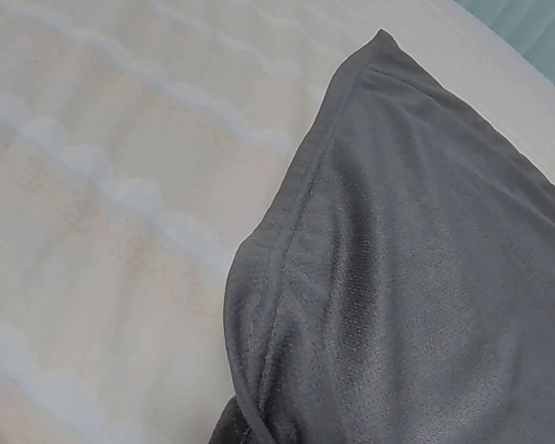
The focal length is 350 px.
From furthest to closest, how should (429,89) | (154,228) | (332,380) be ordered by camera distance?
1. (429,89)
2. (154,228)
3. (332,380)

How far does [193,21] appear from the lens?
0.254 meters

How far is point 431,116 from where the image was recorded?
0.930ft

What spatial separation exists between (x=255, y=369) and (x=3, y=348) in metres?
0.089

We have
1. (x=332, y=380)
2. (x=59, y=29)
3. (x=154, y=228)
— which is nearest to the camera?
(x=332, y=380)

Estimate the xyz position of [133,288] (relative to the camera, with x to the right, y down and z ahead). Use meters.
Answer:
(-0.052, 0.022, 0.121)

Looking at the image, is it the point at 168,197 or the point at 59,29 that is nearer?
the point at 168,197

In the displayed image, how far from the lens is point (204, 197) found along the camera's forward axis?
157 mm

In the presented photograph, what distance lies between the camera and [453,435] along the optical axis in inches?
4.76

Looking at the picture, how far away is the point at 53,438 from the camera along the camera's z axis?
0.091 m

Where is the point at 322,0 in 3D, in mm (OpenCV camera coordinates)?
(49, -261, 390)

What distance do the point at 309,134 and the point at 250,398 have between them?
152 millimetres

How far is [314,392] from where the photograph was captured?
0.109 metres

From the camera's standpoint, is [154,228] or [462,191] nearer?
[154,228]

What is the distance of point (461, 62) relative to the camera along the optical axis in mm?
484

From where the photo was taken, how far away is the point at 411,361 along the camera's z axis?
0.450ft

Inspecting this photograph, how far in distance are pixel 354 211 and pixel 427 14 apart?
25.11 inches

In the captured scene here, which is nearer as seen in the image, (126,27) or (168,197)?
(168,197)

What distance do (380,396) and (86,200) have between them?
141mm

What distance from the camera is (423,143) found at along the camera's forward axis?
0.250 meters

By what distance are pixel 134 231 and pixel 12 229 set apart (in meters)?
0.048

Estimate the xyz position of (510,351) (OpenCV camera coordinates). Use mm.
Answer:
(131, 66, 163)

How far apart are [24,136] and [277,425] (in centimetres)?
16.2
